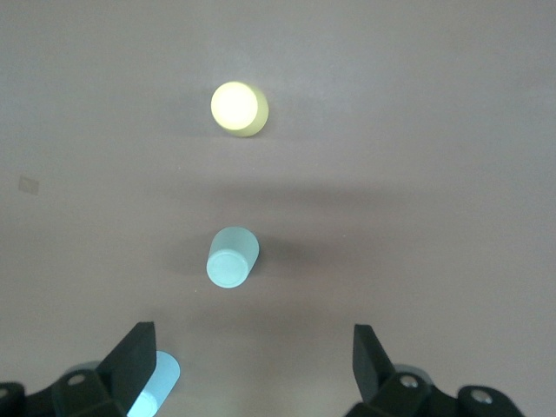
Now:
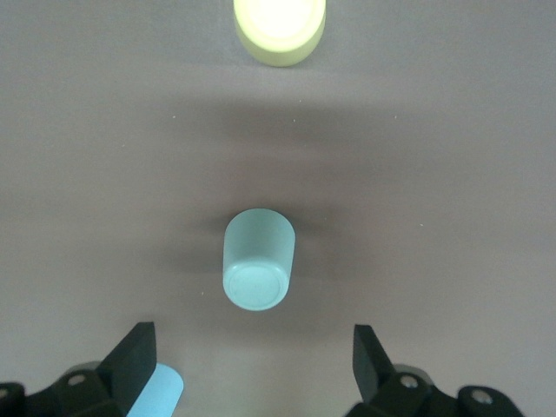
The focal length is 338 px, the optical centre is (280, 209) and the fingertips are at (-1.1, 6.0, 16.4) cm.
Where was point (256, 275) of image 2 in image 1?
[227, 261]
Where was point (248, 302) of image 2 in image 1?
[223, 281]
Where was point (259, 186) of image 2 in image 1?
[233, 211]
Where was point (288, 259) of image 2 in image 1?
[253, 254]
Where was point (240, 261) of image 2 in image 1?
[216, 253]
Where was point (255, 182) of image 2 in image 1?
[230, 209]
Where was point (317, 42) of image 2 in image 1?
[264, 123]
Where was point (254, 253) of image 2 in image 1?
[226, 248]
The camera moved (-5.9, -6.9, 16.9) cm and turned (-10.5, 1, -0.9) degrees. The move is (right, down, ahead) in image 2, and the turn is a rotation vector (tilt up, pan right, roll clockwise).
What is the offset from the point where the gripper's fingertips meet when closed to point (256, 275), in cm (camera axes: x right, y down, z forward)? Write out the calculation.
In image 1: (227, 261)
Lens distortion: small
Corrected for the turn = (227, 261) rotated by (10.5, -1, 0.9) degrees = (221, 198)
Disparity in y = 198 - 275 = -77 px
Pixels from centre = 198 - 209 = -11 px
Depth = (focal length * move down - pixels from centre * move ahead) / disparity = (338 * (-6.9) - (-11) * 16.9) / (-77) = (-2332.2 - (-185.9)) / (-77) = -2146.3 / (-77) = 27.9 cm
Right of the camera = (x - centre x) * depth / focal length = (256 - 280) * 27.9 / 338 = -2.0 cm
Down from the camera = (y - centre y) * depth / focal length = (275 - 209) * 27.9 / 338 = 5.4 cm
From the fingertips = (right, down, depth) - fingertips = (-2.0, 5.4, 27.9) - (-1.1, 6.0, 16.4) = (-0.9, -0.6, 11.5) cm
If I closed now, would that point be between the fingertips? no
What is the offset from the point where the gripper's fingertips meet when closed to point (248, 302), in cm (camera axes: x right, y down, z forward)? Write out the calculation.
In image 1: (223, 281)
Lens distortion: small
Corrected for the turn = (223, 281) rotated by (10.5, -1, 0.9) degrees = (218, 217)
Disparity in y = 217 - 302 = -85 px
Pixels from centre = 217 - 209 = 8 px
Depth = (focal length * move down - pixels from centre * move ahead) / disparity = (338 * (-6.9) - 8 * 16.9) / (-85) = (-2332.2 - 135.2) / (-85) = -2467.4 / (-85) = 29.0 cm
Right of the camera = (x - centre x) * depth / focal length = (248 - 280) * 29.0 / 338 = -2.7 cm
Down from the camera = (y - centre y) * depth / focal length = (302 - 209) * 29.0 / 338 = 8.0 cm
From the fingertips = (right, down, depth) - fingertips = (-2.7, 8.0, 29.0) - (-1.1, 6.0, 16.4) = (-1.6, 2.0, 12.6) cm
If I closed now, would that point be between the fingertips? no
